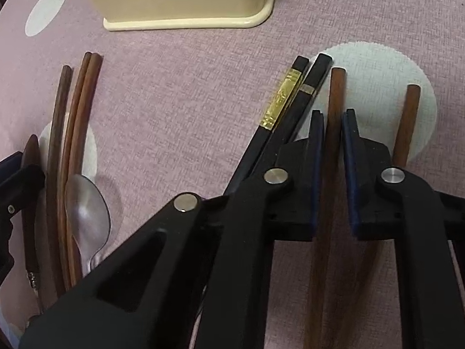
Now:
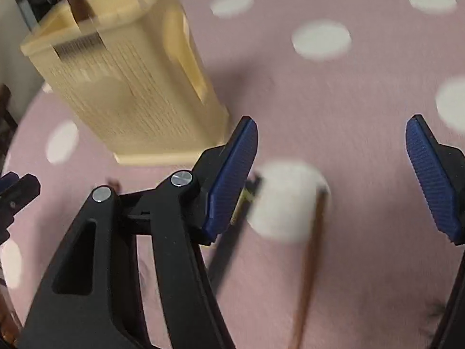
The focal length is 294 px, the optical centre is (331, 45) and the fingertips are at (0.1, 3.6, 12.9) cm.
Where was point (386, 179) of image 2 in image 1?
out of view
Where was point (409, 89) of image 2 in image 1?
out of view
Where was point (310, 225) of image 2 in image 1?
[396, 128]
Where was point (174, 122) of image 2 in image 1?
out of view
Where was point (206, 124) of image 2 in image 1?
out of view
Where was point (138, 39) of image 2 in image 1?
out of view
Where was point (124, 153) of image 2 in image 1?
[117, 15]
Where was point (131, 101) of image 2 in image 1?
out of view
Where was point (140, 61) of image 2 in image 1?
out of view
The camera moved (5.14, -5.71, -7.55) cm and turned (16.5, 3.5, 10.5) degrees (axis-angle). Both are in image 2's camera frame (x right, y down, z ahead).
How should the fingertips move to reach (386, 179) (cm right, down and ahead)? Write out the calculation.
Same point in image 1: out of view, so can't triangulate
Estimated depth ≈ 20.9 cm
Right of the camera ≈ 4.2 cm
Down from the camera ≈ 10.5 cm
Offset = (right, down, depth) - fingertips = (4.2, 10.5, 20.9) - (0.1, 3.6, 12.9) = (4.1, 6.9, 8.0) cm
Would the fingertips close on that exact spot? no
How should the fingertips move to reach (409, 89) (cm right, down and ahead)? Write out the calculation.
Same point in image 1: out of view, so can't triangulate
Estimated depth ≈ 28.1 cm
Right of the camera ≈ 7.6 cm
Down from the camera ≈ 4.4 cm
Offset = (right, down, depth) - fingertips = (7.6, 4.4, 28.1) - (0.1, 3.6, 12.9) = (7.5, 0.8, 15.2) cm
Would the fingertips close on that exact spot? no
